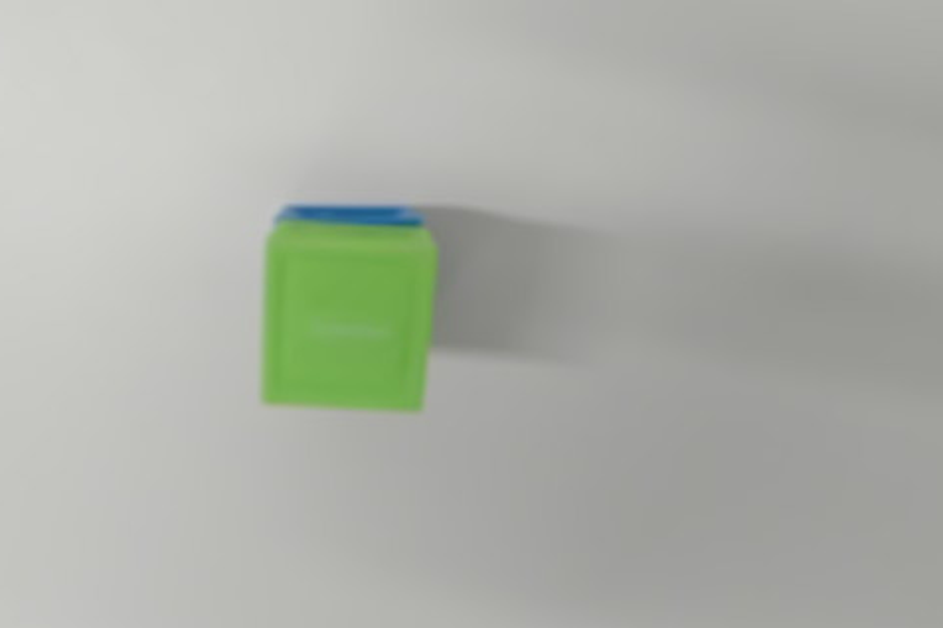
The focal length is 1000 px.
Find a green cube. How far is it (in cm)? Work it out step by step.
Pixel: (350, 287)
Endpoints: (265, 311), (431, 317)
Size in pixels = sqrt((431 - 265)^2 + (317 - 311)^2) = 166 px
True size: about 5.3 cm
Depth = focal length * true size / size in pixels = 1000 * 5.3 / 166 = 31.9 cm
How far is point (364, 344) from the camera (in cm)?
32.1
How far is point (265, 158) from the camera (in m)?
0.409
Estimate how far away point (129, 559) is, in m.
0.460
